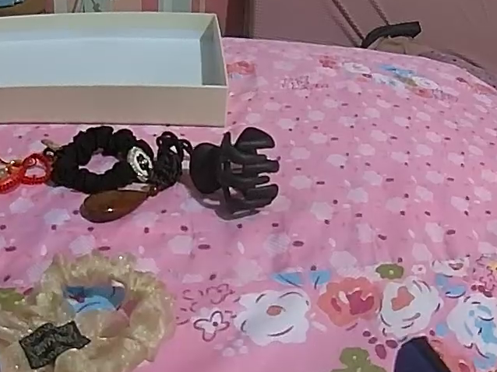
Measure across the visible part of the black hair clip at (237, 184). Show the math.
Real span ≈ 5.1 cm
Edges: (225, 132), (245, 213)
Apparent span = √((245 − 225)² + (213 − 132)²) = 83 px
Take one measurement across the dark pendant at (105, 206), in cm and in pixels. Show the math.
Real span ≈ 4.1 cm
Edges: (80, 213), (148, 196)
Apparent span = √((148 − 80)² + (213 − 196)²) = 70 px
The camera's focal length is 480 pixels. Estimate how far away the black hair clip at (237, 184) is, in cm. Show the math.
Distance = focal length × real span / apparent span = 480 × 5.1 / 83 = 29.5 cm
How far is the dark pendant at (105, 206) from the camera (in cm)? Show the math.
Distance = focal length × real span / apparent span = 480 × 4.1 / 70 = 28.1 cm
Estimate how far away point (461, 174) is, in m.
0.321
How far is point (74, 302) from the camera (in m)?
0.193
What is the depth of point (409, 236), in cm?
26.2
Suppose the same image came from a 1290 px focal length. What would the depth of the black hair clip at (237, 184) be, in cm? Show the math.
Distance = focal length × real span / apparent span = 1290 × 5.1 / 83 = 79.3 cm
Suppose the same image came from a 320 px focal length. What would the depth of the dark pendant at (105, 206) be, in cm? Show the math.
Distance = focal length × real span / apparent span = 320 × 4.1 / 70 = 18.7 cm
